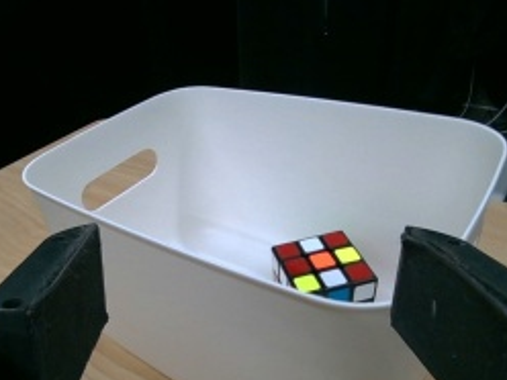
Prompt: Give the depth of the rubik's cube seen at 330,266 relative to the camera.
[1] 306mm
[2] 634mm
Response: [1]

